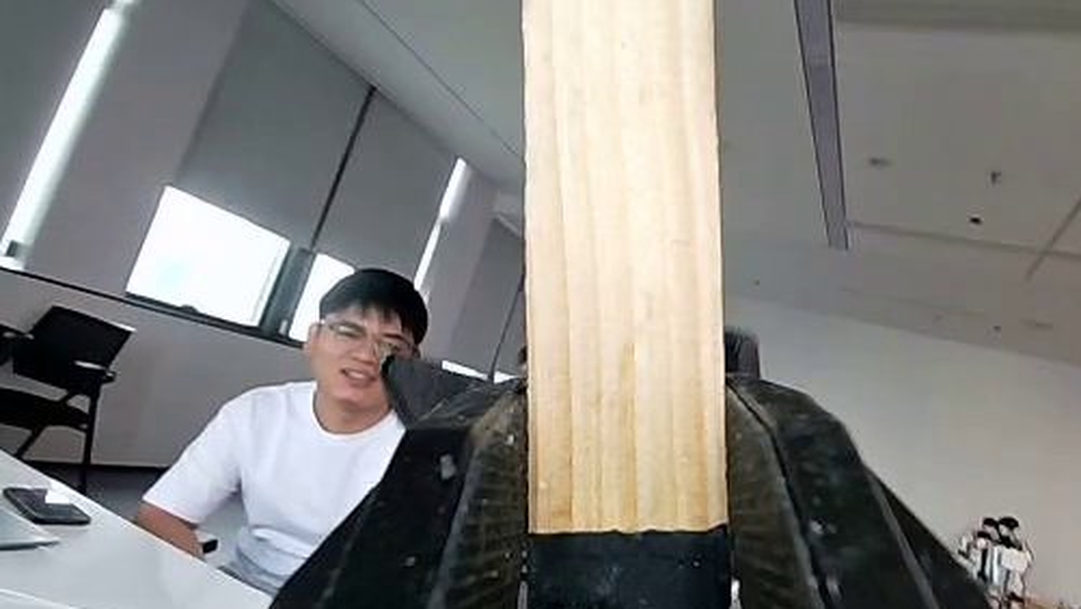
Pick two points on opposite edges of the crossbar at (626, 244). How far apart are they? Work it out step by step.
True size ≈ 2.7 cm
Edge pixels: (526, 247), (718, 243)
Size in the image = √((718 - 526)² + (247 - 243)²) = 192 px
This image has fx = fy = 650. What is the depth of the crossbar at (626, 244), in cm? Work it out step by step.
Depth = focal length × true size / size in the image = 650 × 2.7 / 192 = 9.1 cm
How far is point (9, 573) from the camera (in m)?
0.738
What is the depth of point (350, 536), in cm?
6.3
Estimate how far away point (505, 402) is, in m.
0.088
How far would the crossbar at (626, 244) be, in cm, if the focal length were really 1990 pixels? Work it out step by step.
Depth = focal length × true size / size in the image = 1990 × 2.7 / 192 = 28.0 cm
